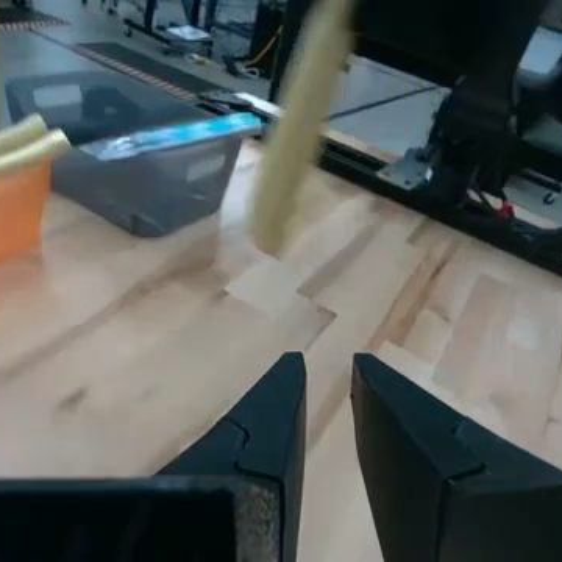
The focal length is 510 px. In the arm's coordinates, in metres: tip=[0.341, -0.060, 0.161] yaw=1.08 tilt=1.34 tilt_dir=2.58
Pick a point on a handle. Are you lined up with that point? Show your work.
Handle: pixel (27, 130)
Spot straight below the gripper: below the image
Offset right in the image ≈ -0.181 m
Offset up in the image ≈ 0.291 m
Image right, in the arm's axes = (cos(yaw), sin(yaw)) = (cos(1.08), sin(1.08)) = (0.471, 0.882)
Image up, in the arm's axes = (-sin(yaw), cos(yaw)) = (-0.882, 0.471)
Move = offset right × image right + offset up × image up = -0.181 × (0.471, 0.882) + 0.291 × (-0.882, 0.471) = (-0.342, -0.023) m
Goal = tip + move = (0.341, -0.060) + (-0.342, -0.023) = (-0.001, -0.083) m
Length of the move = √((-0.342)² + (-0.023)²) = 0.343 m
Lined up (within 0.02 m)? 0.343 ≥ 0.02, so no
